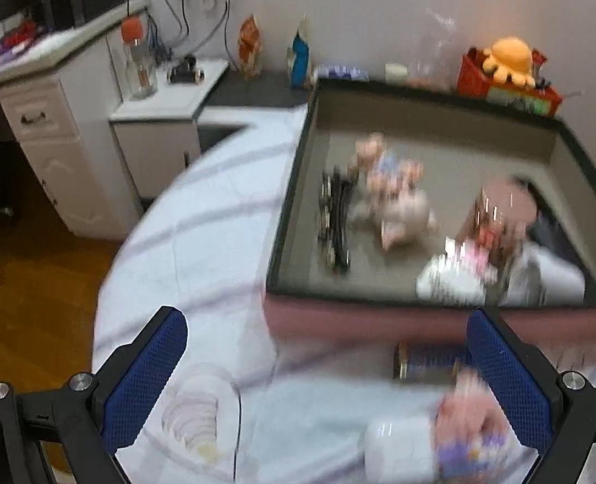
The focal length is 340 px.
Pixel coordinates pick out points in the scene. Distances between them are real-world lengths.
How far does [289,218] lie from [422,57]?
1.020 meters

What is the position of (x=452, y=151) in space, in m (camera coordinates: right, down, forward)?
(0.158, -0.091, 0.312)

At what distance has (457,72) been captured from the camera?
1.005 meters

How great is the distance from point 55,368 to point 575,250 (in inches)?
49.45

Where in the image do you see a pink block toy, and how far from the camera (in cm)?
(469,438), 13.2 cm

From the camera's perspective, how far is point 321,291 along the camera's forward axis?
16.3 cm

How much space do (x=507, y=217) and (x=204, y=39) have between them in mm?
1186

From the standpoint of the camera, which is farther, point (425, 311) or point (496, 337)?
point (425, 311)

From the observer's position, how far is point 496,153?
31.4cm

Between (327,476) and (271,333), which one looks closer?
(327,476)

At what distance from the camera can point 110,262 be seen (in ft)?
3.558

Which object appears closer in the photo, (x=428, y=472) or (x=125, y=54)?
(x=428, y=472)

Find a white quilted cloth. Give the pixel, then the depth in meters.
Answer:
(200, 235), 0.248 meters

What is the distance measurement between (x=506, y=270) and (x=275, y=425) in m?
0.182

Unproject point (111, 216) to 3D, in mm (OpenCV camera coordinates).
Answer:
(-632, -73, 1025)

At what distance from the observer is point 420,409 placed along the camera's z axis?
0.558 ft

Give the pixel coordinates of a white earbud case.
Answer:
(395, 455)

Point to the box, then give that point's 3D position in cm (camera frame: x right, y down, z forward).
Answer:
[420,317], at (6.3, 4.0, 16.7)

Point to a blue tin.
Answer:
(427, 359)

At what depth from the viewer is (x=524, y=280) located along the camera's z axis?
17.0 centimetres

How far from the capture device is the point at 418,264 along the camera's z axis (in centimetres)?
23.1

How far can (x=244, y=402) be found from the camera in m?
0.174
